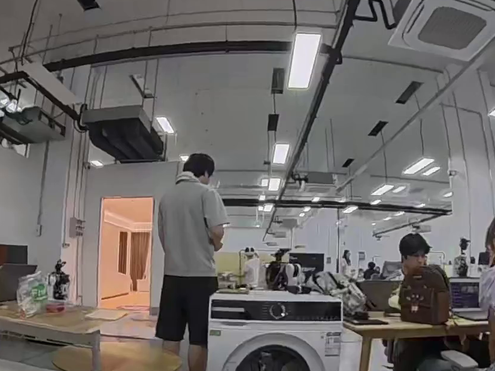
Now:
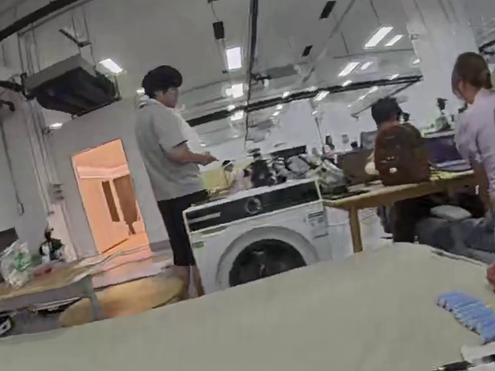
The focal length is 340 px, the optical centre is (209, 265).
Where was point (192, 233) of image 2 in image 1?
[212, 320]
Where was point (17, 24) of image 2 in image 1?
[94, 57]
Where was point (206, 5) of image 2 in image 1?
[269, 95]
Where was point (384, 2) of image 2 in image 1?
[432, 133]
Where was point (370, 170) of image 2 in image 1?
[392, 302]
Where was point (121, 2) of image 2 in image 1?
[194, 68]
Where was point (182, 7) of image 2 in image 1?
[247, 91]
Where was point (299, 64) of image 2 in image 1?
[338, 174]
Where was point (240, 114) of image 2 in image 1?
[269, 207]
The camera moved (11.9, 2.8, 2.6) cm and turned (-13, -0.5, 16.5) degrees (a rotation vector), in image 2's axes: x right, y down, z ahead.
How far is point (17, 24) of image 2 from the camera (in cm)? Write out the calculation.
Match in image 1: (94, 57)
Lens distortion: too large to triangulate
Depth by eye ≈ 308.1 cm
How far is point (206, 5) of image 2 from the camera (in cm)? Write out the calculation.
Match in image 1: (269, 95)
Lens distortion: too large to triangulate
Depth by eye ≈ 594.8 cm
